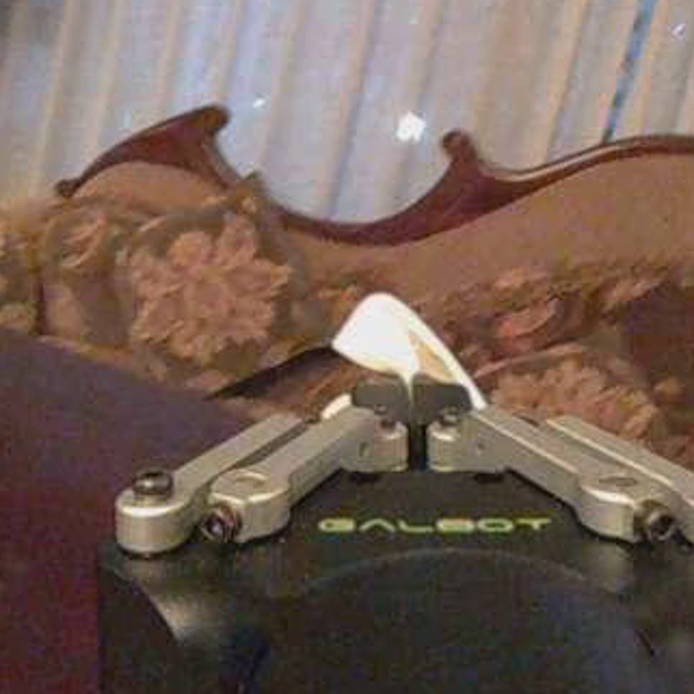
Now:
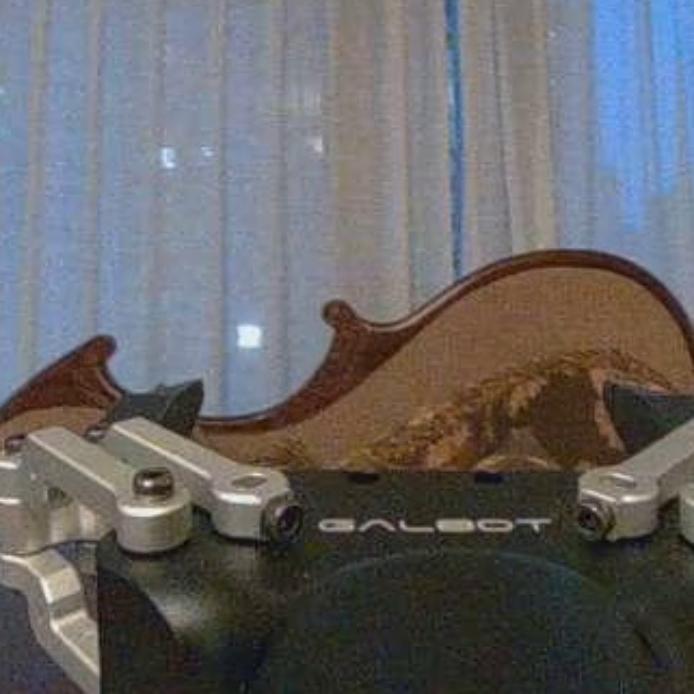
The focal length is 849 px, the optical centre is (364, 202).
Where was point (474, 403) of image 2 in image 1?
[570, 284]
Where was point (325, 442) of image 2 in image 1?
[409, 276]
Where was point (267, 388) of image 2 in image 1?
[371, 198]
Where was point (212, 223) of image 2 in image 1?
[365, 12]
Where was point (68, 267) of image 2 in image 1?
[214, 23]
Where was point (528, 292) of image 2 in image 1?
[672, 178]
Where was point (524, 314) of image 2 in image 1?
[659, 201]
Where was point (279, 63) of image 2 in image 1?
out of view
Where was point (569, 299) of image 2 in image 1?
out of view
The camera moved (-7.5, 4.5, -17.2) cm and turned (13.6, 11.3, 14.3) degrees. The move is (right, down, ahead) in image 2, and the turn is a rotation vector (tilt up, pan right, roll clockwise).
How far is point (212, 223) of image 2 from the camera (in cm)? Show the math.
Match in image 1: (365, 12)
Lens distortion: small
Corrected for the turn = (365, 12) rotated by (-13.6, -11.3, -14.3) degrees = (176, 240)
Shift in x = 176 − 212 = -36 px
Pixels from centre = 176 − 364 = -188 px
Depth = (focal length × move right − pixels from centre × move ahead) ÷ shift = (849 × (-7.5) − (-188) × (-17.2)) ÷ (-36) = (-6367.5 − 3233.6) ÷ (-36) = -9601.1 ÷ (-36) = 266.7 cm
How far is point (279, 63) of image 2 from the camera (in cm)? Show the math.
Match in image 1: out of view, so can't triangulate
Depth by eye ≈ 269.7 cm
